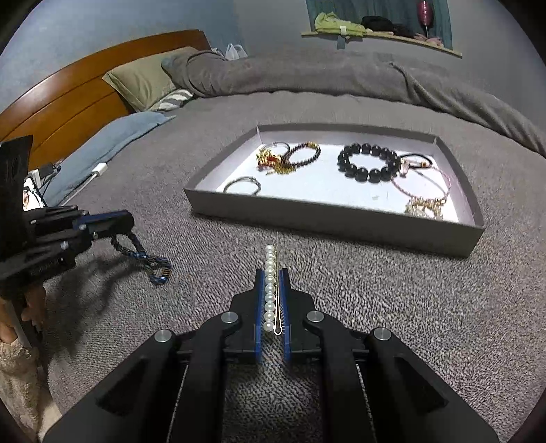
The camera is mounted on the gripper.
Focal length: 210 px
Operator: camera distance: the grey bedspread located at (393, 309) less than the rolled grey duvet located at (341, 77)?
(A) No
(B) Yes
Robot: (B)
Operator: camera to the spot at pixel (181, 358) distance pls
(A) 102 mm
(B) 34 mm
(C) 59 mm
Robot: (C)
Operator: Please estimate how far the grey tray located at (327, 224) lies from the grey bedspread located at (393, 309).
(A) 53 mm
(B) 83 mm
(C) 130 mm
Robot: (B)
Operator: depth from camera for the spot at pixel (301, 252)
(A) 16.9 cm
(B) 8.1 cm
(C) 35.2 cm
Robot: (A)
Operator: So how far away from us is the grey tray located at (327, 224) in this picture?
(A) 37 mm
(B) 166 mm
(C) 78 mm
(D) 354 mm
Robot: (B)
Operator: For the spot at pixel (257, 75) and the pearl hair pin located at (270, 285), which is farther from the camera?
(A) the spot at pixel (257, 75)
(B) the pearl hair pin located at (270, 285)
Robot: (A)
